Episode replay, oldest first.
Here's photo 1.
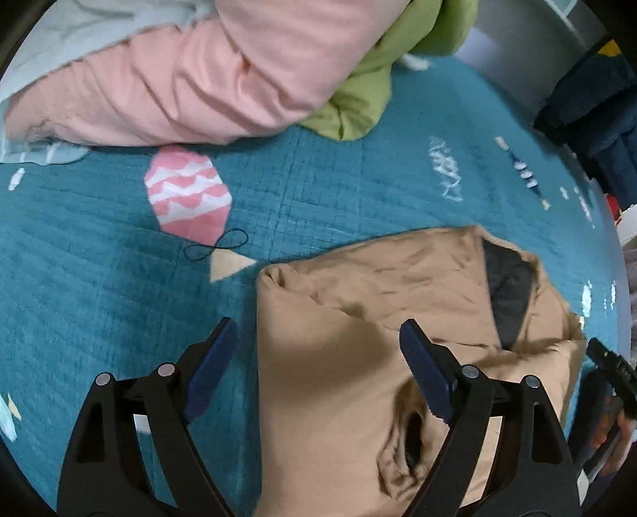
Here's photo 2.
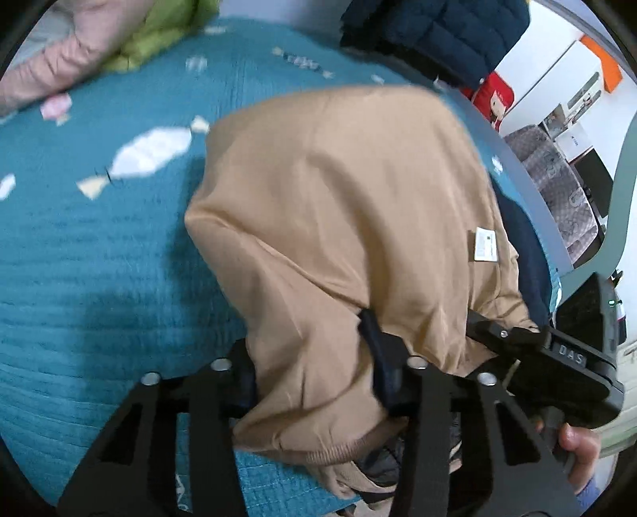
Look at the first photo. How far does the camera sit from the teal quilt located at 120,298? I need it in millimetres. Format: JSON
{"answer_mm": 122}
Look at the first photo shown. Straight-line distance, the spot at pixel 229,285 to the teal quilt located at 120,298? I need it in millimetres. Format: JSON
{"answer_mm": 82}
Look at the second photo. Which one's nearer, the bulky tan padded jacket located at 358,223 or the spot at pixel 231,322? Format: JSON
{"answer": "bulky tan padded jacket located at 358,223"}
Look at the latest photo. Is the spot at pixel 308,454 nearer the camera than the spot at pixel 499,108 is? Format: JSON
{"answer": true}
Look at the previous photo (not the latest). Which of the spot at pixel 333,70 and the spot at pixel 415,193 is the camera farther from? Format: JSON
{"answer": "spot at pixel 415,193"}
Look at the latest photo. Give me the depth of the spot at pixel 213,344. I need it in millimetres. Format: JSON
{"answer_mm": 155}
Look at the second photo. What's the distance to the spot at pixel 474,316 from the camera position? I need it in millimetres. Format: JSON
{"answer_mm": 143}
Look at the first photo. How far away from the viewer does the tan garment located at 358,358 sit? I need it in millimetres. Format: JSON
{"answer_mm": 125}
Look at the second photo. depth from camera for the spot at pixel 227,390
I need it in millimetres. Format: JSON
{"answer_mm": 67}
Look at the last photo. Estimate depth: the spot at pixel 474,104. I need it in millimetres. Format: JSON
{"answer_mm": 990}
